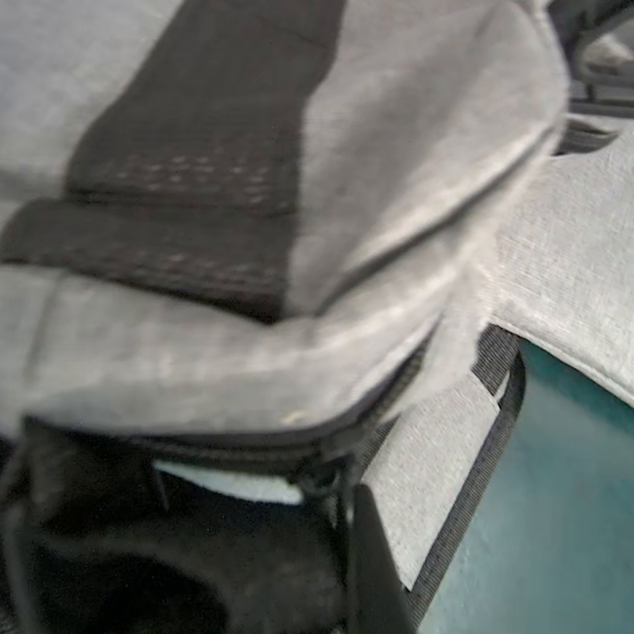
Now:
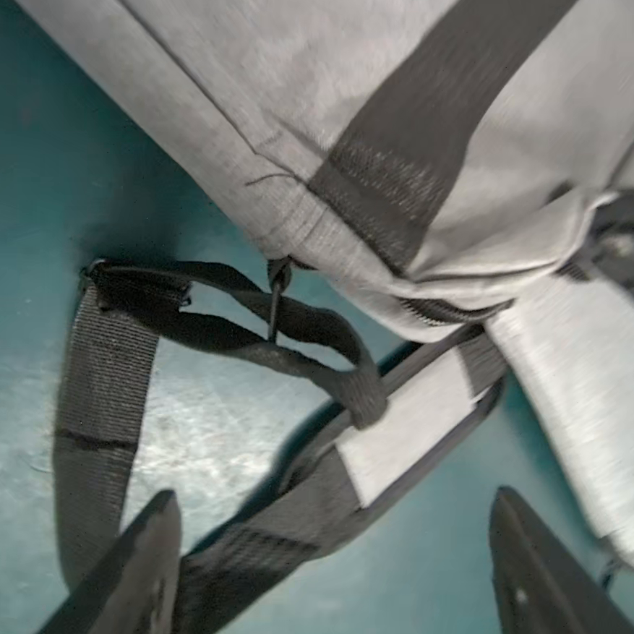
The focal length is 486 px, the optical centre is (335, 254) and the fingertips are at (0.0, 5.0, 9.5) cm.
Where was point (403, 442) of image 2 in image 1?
[429, 483]
